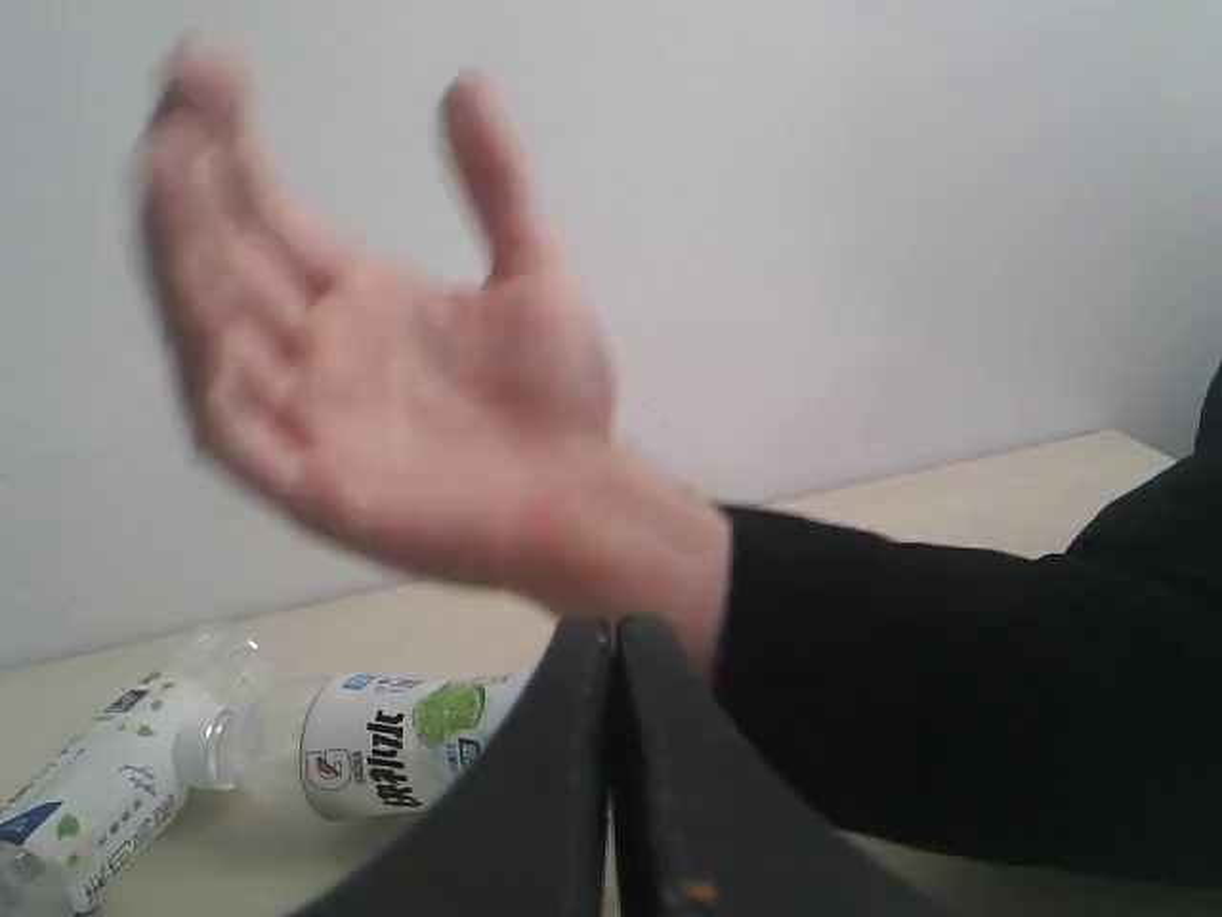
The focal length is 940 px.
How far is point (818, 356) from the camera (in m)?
0.676
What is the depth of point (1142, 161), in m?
0.641
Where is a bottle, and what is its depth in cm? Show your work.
Pixel: (107, 793)
Endpoints: (80, 735), (173, 817)
Size in the image = √((173 - 80)² + (817 - 735)²) = 124 px
Real size ≈ 5.5 cm
Depth = focal length × real size / size in the image = 940 × 5.5 / 124 = 41.7 cm
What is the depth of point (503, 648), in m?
0.597
